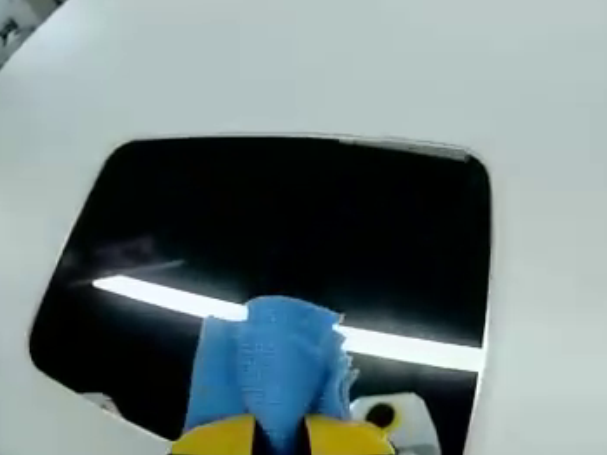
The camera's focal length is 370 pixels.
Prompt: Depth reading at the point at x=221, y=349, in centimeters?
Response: 11.9 centimetres

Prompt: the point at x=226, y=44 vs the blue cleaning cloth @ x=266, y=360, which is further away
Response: the point at x=226, y=44

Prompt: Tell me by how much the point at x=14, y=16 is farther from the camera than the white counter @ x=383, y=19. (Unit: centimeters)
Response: 272.5 centimetres

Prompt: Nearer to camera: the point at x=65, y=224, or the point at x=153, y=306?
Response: the point at x=153, y=306

